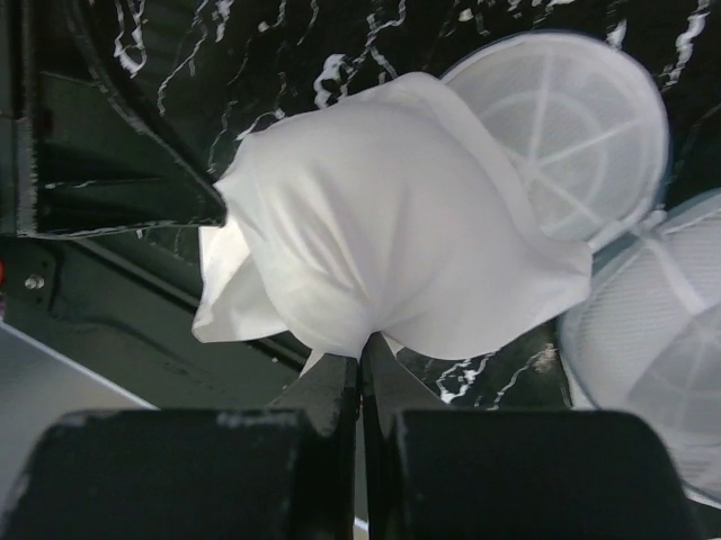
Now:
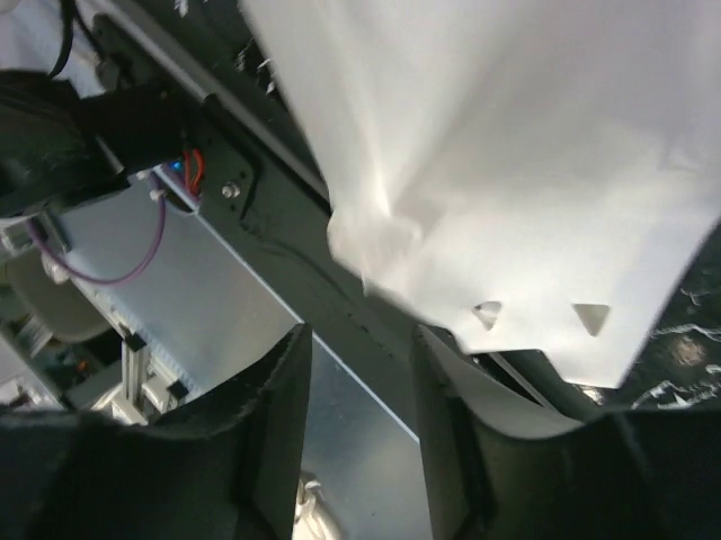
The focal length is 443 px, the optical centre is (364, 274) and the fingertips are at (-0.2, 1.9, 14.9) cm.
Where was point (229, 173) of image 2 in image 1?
[30, 267]
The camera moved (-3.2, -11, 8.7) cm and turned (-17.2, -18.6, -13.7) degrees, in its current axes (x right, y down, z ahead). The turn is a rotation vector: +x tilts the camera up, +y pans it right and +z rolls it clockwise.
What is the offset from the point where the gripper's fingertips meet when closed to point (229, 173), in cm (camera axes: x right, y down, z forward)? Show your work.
Match in image 1: (30, 267)
Lens distortion: small
Without the rotation = (30, 267) rotated by (17.2, 18.6, 13.7) degrees = (226, 85)
Parallax in y = 85 - 173 = -88 px
Pixels from centre = 85 - 274 = -189 px
Depth = (focal length · move down - pixels from centre · move ahead) / parallax = (443 · (-11) - (-189) · 8.7) / (-88) = (-4873 - (-1644.3)) / (-88) = -3228.7 / (-88) = 36.7 cm
Right of the camera = (x - centre x) · depth / focal length = (229 - 364) · 36.7 / 443 = -11.2 cm
Down from the camera = (y - centre y) · depth / focal length = (173 - 274) · 36.7 / 443 = -8.4 cm
Offset = (right, down, depth) - fingertips = (-11.2, -8.4, 36.7) - (-0.2, 1.9, 14.9) = (-11.0, -10.3, 21.8) cm
Between the fingers? no
